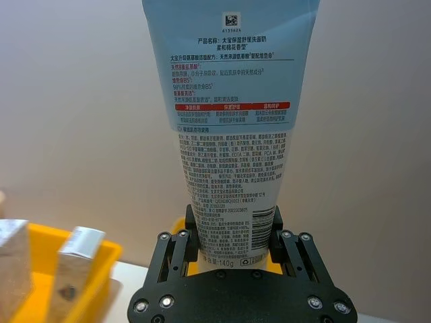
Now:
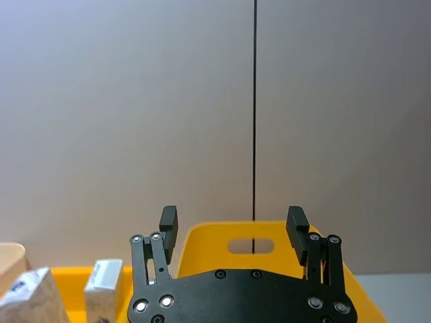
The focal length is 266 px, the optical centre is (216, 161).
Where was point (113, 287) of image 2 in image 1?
[89, 256]
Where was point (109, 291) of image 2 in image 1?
[84, 259]
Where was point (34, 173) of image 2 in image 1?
[37, 123]
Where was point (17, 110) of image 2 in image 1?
[37, 54]
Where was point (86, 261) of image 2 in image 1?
[66, 224]
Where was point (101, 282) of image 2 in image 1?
[77, 249]
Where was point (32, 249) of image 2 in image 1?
[14, 198]
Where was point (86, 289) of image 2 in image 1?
[60, 251]
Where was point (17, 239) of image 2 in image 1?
[1, 185]
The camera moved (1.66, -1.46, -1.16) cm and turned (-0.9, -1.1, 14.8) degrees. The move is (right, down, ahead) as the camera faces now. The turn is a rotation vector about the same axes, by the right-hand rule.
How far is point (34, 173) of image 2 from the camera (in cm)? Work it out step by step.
Match in image 1: (37, 123)
Lens distortion: small
Without the rotation = (37, 123) rotated by (0.9, 1.1, -14.8) degrees = (40, 165)
Disparity in y = 165 - 173 = -8 px, too small to triangulate
Depth by eye ≈ 43.5 cm
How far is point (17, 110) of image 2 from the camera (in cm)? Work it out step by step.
Match in image 1: (37, 54)
Lens distortion: small
Without the rotation = (37, 54) rotated by (0.9, 1.1, -14.8) degrees = (22, 99)
Disparity in y = 99 - 110 = -11 px
Pixels from centre = 99 - 161 = -62 px
Depth = (focal length * move down - pixels from centre * move ahead) / disparity = (266 * (-1.46) - (-62) * (-1.16)) / (-11) = (-388.36 - 71.92) / (-11) = -460.28 / (-11) = 41.8 cm
